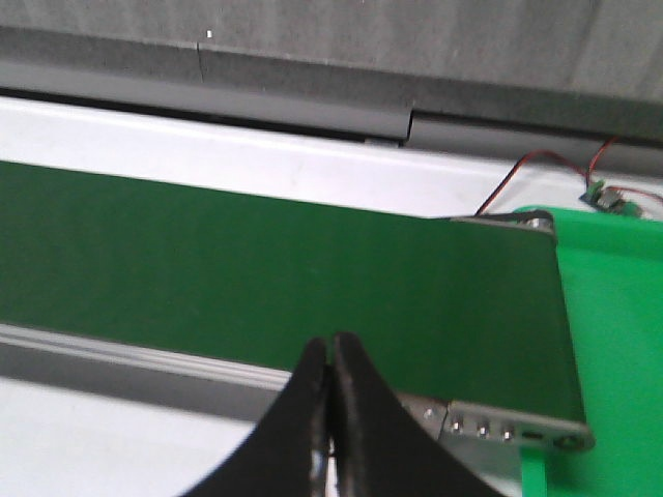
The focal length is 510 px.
Sideways, where's the green tray located at column 611, row 254 compared to the fingertips?
25 centimeters right
Along the approach axis only, how far from the fingertips to the green tray located at column 611, row 254?
33 centimeters
